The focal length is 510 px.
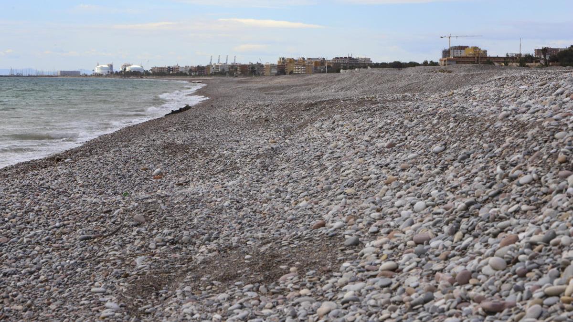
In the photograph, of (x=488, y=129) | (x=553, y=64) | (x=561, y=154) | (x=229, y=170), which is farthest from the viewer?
(x=553, y=64)

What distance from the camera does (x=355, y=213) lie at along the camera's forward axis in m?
7.25

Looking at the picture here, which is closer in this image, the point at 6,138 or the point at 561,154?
the point at 561,154

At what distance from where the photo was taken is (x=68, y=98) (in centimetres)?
5303

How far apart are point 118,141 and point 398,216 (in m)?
13.0

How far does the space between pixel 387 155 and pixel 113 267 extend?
5020mm

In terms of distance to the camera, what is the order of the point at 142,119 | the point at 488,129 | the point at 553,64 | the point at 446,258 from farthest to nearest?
the point at 553,64, the point at 142,119, the point at 488,129, the point at 446,258

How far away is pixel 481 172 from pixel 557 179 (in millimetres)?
1147

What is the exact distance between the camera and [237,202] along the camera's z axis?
351 inches

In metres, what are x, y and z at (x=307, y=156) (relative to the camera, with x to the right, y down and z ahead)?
(0.45, -0.09, 10.90)

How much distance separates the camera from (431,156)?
27.6ft

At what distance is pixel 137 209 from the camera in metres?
8.80

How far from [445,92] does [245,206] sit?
8159 mm

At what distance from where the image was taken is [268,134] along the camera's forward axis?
1532cm

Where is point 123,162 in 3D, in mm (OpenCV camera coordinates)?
(-4292, 38, 13492)

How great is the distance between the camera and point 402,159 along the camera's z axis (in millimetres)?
8688

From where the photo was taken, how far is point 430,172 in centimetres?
770

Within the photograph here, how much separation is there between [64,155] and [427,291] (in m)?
13.2

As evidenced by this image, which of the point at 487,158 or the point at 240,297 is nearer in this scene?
the point at 240,297

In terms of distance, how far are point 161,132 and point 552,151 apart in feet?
48.5

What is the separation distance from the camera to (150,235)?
7758 millimetres

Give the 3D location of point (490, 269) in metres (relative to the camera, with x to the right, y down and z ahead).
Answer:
(1.88, 1.00, 4.72)
